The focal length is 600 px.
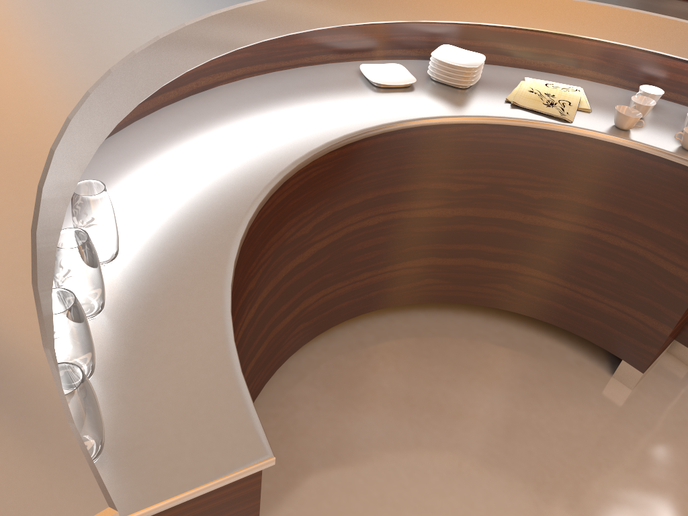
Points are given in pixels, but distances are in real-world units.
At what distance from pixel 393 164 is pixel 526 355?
90cm

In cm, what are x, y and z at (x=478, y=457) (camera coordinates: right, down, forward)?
(40, 59, 177)

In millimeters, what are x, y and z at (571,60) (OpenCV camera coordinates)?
(747, -648, 1957)

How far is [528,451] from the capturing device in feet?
5.91

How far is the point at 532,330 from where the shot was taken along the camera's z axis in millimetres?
2216

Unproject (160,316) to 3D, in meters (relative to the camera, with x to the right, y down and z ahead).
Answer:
(-0.29, 0.09, 0.94)

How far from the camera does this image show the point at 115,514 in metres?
0.42

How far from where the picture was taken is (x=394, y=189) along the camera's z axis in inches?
68.6

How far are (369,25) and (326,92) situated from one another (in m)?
0.31

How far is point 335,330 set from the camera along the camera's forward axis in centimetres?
210

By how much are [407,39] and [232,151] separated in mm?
831

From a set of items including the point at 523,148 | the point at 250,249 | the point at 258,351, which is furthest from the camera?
the point at 523,148

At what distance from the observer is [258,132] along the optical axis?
1.44m

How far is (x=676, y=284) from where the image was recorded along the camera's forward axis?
179 cm

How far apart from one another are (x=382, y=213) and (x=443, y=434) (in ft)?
2.29

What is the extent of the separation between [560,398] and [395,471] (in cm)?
65

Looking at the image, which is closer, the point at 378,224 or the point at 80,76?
the point at 80,76

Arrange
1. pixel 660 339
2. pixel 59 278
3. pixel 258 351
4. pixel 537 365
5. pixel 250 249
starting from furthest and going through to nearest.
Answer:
pixel 537 365 → pixel 660 339 → pixel 258 351 → pixel 250 249 → pixel 59 278

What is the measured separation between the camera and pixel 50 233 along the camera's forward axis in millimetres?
726

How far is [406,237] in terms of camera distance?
1896 millimetres

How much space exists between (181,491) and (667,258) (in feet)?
5.24

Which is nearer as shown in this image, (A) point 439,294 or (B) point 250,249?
(B) point 250,249

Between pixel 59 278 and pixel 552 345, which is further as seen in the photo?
pixel 552 345
